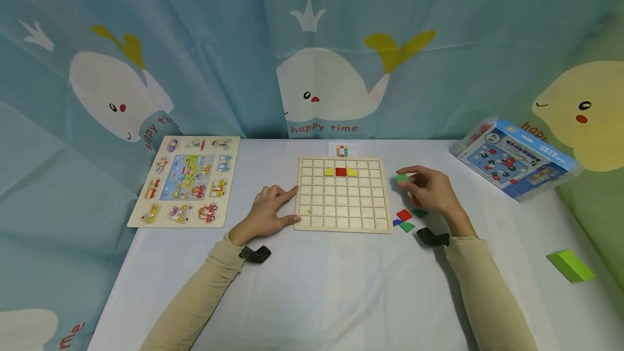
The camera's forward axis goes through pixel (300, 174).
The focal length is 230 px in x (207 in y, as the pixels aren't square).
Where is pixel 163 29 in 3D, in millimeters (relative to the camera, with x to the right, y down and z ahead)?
(-236, -278, 399)

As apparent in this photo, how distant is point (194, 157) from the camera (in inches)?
25.26

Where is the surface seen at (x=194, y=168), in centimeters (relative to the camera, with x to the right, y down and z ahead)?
(-28.3, -2.1, 62.2)

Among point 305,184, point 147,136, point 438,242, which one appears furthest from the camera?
point 147,136

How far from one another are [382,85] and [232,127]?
0.39 m

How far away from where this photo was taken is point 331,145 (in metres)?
0.66

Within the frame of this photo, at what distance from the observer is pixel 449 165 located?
606 mm

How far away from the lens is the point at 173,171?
0.61 metres

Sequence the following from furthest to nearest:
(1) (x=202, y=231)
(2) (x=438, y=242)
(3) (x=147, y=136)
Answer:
(3) (x=147, y=136) → (1) (x=202, y=231) → (2) (x=438, y=242)

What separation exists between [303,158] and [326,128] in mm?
111

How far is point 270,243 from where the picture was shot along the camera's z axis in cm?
51.0

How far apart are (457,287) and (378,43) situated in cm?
52.0

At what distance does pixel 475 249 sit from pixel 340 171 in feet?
1.06

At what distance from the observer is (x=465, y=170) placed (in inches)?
23.83

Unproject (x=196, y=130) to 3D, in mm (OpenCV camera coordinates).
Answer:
(-296, -142, 663)

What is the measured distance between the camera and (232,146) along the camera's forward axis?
2.165 ft

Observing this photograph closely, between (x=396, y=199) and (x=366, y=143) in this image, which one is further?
(x=366, y=143)

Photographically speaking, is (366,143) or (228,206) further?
(366,143)

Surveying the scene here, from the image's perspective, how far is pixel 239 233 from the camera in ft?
1.51

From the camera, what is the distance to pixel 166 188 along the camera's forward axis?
0.59 m

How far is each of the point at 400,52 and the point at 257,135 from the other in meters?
0.44

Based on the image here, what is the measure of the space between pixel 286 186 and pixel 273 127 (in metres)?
0.22

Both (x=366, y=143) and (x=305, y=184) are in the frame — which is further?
(x=366, y=143)
